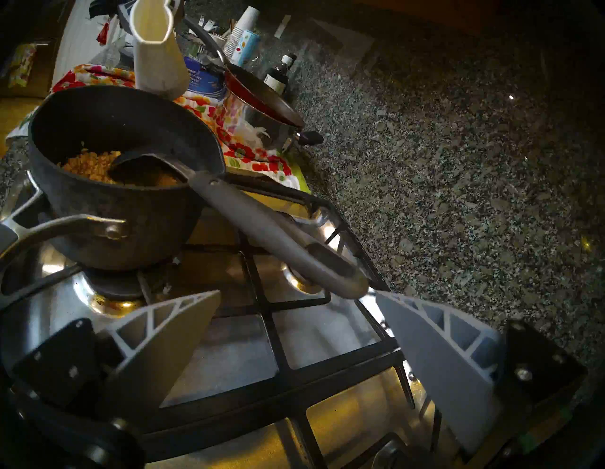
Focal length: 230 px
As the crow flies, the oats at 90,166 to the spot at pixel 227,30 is one hundred forty-five centimetres.
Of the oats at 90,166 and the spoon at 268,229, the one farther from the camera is the oats.
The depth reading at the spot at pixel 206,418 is fourteen centimetres.
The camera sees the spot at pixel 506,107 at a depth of twenty-nine centimetres.
